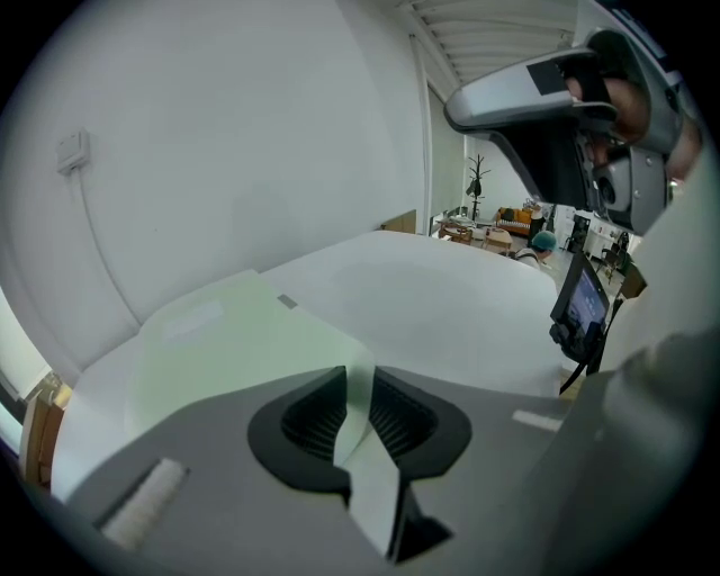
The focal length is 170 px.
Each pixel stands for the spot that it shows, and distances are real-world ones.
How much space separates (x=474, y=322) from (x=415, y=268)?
190 millimetres

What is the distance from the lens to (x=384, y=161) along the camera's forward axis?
32.19 inches

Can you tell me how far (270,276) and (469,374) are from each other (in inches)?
18.79

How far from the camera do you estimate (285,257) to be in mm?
562

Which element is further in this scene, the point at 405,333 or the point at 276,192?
the point at 276,192

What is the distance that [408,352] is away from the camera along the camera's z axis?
20.1 cm

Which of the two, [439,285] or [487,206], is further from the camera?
[487,206]

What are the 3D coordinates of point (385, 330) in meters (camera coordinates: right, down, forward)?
(0.042, 0.064, 0.237)

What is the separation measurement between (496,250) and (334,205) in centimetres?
279.4

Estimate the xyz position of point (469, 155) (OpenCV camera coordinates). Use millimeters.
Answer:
(2824, -3255, 3133)

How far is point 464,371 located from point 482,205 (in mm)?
4832

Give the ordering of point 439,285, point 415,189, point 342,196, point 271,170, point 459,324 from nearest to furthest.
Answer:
point 459,324 → point 439,285 → point 271,170 → point 342,196 → point 415,189

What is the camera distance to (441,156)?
194.2cm

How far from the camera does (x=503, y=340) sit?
188mm

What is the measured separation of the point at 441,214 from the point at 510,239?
121.2 cm

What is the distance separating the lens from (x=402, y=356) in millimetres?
197

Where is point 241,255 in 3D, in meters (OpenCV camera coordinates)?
(-0.347, -0.091, 0.450)

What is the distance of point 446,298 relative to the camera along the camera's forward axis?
28.1 centimetres

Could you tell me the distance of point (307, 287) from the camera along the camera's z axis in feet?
1.18

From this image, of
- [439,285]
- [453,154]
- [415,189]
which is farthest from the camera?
[453,154]

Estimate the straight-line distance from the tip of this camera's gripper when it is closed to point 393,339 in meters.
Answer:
0.12

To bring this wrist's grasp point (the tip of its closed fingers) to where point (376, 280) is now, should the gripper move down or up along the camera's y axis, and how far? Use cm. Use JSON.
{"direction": "up", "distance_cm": 6.5}

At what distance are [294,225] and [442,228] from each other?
1902 mm

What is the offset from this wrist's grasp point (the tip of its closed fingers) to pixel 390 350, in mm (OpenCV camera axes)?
(36, 29, 96)

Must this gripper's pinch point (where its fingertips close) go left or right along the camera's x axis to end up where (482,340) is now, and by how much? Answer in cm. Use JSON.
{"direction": "right", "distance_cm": 16.5}

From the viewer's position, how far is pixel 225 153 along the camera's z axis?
0.32 meters
